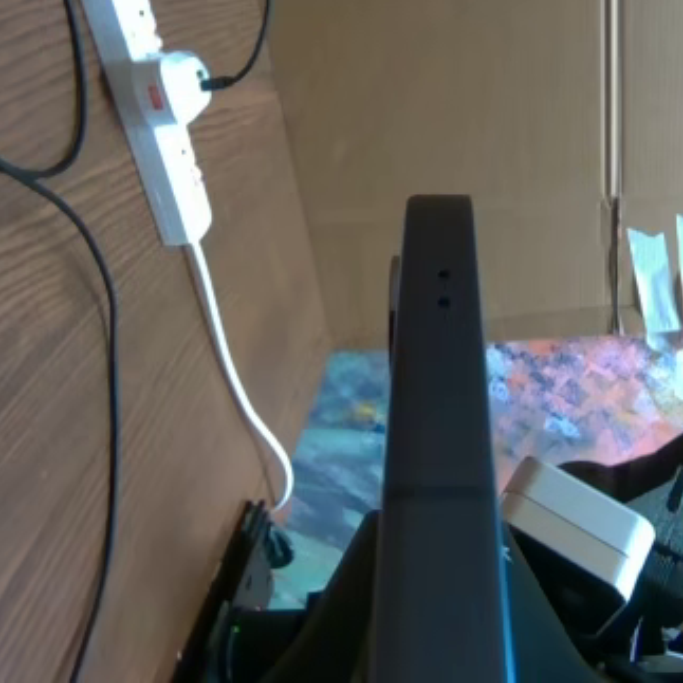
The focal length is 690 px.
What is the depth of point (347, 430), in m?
1.155
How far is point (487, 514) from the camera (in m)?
0.072
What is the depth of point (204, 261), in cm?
62.5
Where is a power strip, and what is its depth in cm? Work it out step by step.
Location: (155, 77)
Edges: (121, 118), (204, 91)
Span in the image = √((204 - 121)² + (118 - 91)²) = 87 px
Actual span ≈ 6.5 cm
Distance = focal length · actual span / span in the image = 690 · 6.5 / 87 = 51.6 cm
